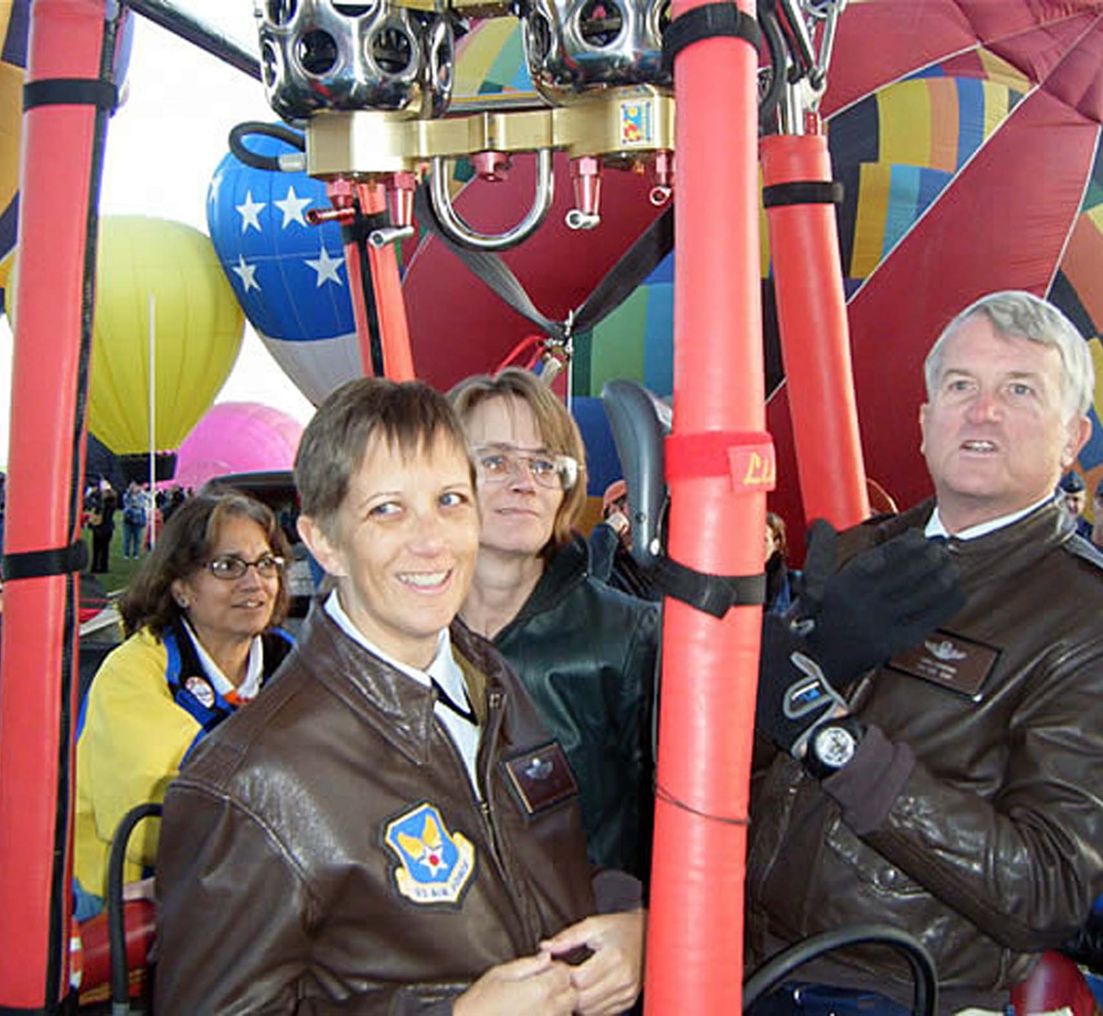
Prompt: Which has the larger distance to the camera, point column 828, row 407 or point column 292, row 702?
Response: point column 828, row 407

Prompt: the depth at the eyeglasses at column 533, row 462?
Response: about 206 cm

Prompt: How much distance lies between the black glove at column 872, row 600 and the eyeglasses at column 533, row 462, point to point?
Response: about 41 cm

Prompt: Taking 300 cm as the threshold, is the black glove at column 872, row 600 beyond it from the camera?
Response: no

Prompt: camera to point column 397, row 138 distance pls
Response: about 184 cm

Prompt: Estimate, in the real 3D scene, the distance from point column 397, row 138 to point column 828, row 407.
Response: about 57 cm

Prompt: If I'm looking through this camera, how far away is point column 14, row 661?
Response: about 189 cm

